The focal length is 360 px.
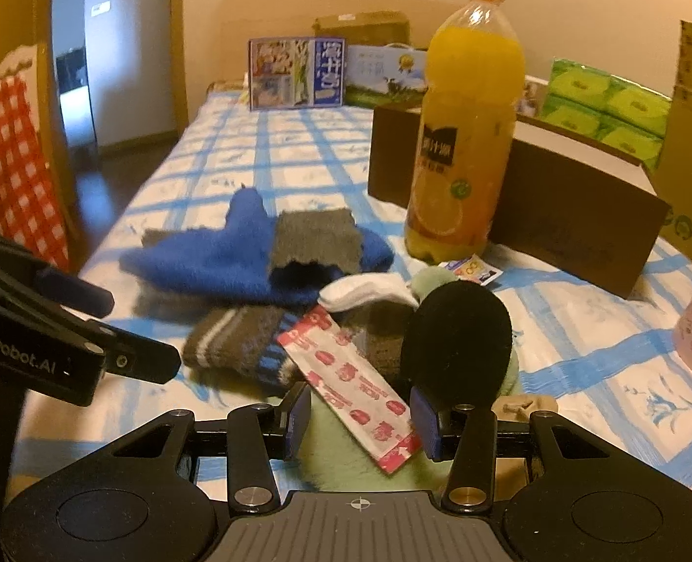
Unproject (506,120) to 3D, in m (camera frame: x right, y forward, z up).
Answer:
(0.130, 0.262, 0.135)

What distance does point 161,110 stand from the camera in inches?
94.86

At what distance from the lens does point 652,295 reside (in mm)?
311

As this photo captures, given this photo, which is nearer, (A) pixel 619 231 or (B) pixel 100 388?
(B) pixel 100 388

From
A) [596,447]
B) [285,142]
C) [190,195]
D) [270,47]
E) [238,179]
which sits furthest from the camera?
[270,47]

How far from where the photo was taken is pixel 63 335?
85 millimetres

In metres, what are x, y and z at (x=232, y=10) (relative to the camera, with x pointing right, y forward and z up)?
(-0.550, 1.330, 1.294)

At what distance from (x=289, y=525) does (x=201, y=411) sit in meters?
0.174

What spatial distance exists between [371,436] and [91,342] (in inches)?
5.07

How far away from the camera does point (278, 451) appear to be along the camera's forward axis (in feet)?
0.297

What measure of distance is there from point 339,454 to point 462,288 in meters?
0.115

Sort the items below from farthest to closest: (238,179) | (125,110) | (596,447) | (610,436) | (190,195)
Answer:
(125,110), (238,179), (190,195), (610,436), (596,447)

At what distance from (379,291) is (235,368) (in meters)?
0.094

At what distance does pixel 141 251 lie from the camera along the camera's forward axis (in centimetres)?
25.4

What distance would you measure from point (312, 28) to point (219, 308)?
1.680 meters

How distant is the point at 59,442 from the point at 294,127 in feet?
2.496

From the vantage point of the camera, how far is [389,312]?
0.207 meters

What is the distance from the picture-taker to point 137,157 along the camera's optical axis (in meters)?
2.444

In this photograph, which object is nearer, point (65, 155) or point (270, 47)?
point (270, 47)

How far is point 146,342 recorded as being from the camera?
0.437 feet

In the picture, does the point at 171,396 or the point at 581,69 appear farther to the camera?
the point at 581,69

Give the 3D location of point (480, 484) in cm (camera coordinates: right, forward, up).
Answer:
(2.5, 5.8, -3.8)

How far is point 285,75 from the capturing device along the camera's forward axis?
0.919 meters
